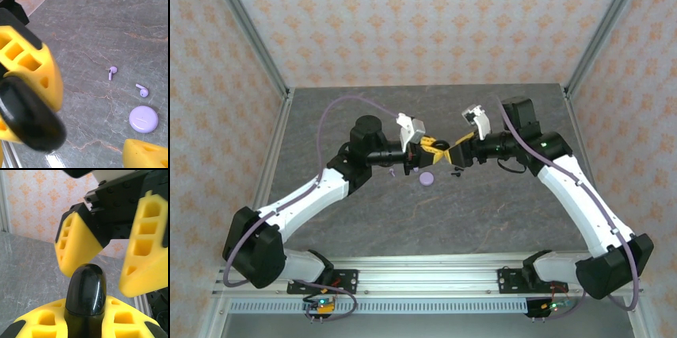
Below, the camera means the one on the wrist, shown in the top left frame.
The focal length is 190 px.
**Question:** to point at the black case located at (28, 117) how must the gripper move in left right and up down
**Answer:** left 1.5 centimeters and up 2.0 centimeters

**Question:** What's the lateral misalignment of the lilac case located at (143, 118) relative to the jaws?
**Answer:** right 14.5 centimeters

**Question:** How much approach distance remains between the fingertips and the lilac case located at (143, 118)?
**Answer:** approx. 19.9 centimeters

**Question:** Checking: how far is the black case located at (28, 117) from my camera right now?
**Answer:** approx. 8.4 centimeters

